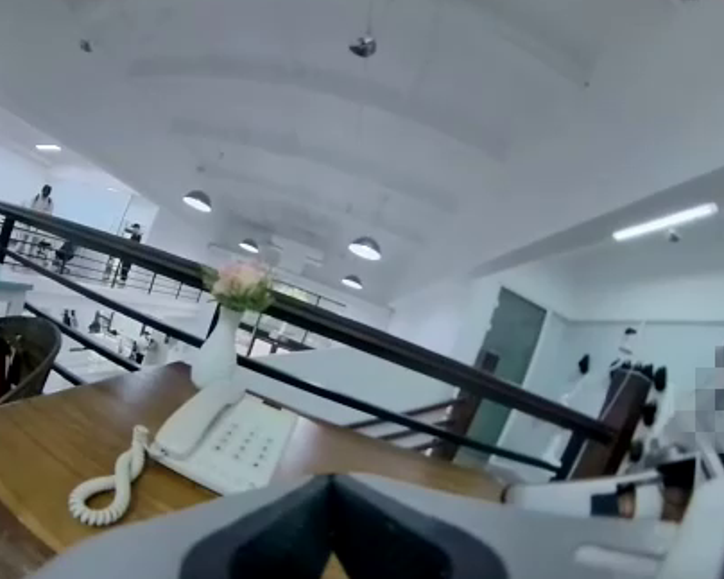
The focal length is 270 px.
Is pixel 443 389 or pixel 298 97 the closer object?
pixel 443 389

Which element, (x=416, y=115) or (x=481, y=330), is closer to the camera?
(x=416, y=115)

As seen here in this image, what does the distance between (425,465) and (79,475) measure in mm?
743

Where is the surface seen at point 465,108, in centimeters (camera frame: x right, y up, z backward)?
(105.8, 183.4, -253.7)

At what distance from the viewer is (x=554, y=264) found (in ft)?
11.992

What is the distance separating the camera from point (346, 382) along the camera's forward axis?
219.7 centimetres

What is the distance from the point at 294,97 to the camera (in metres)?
3.221

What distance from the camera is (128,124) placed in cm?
294.3

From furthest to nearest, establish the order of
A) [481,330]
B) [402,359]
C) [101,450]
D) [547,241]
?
[481,330], [547,241], [402,359], [101,450]

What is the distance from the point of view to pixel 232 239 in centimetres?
612.5

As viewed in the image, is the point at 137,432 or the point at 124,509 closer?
the point at 124,509

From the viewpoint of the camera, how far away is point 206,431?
1.003 feet

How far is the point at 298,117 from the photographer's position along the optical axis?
3.496 metres

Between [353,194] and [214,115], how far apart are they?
8.419 ft

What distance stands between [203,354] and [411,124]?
3381 mm

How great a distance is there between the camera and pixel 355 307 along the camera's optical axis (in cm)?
659.2

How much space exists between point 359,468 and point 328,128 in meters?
3.991

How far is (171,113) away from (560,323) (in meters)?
6.704

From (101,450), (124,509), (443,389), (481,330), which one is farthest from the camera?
(481,330)

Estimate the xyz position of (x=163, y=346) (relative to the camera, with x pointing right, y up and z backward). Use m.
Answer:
(-4.148, -1.075, -4.658)

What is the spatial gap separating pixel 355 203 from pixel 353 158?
95.8cm

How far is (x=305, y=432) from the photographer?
22.49 inches

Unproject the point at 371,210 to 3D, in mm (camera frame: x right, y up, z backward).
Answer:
(181, 1352, -4691)
